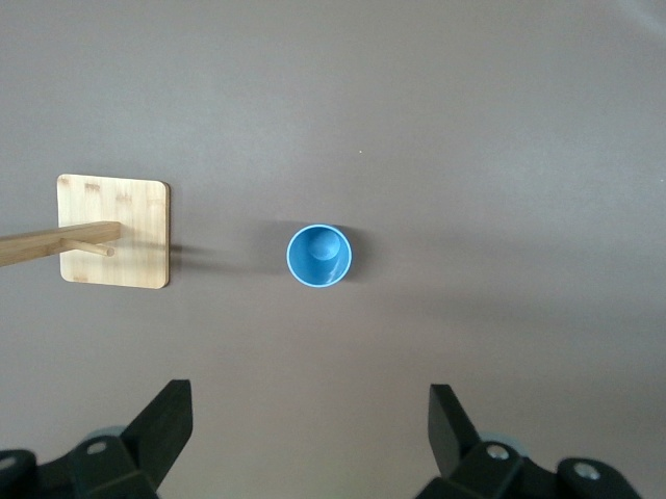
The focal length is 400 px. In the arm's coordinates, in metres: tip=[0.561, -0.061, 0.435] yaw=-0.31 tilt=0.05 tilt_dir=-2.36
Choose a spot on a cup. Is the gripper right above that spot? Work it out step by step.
Cup: pixel (319, 258)
Going straight down, the gripper lands at: (335, 259)
Gap right in the image ≈ -0.024 m
Gap up in the image ≈ 0.000 m
Image right, in the arm's axes = (cos(yaw), sin(yaw)) = (cos(-0.31), sin(-0.31)) = (0.952, -0.305)
Image up, in the arm's axes = (-sin(yaw), cos(yaw)) = (0.305, 0.952)
Move = gap right · image right + gap up · image up = -0.024 · (0.952, -0.305) + 0.000 · (0.305, 0.952) = (-0.023, 0.007) m
Target = tip + move = (0.561, -0.061) + (-0.023, 0.007) = (0.538, -0.054) m
Length of the move = √((-0.023)² + 0.007²) = 0.024 m
Lined up (within 0.02 m)? 0.024 ≥ 0.02, so no
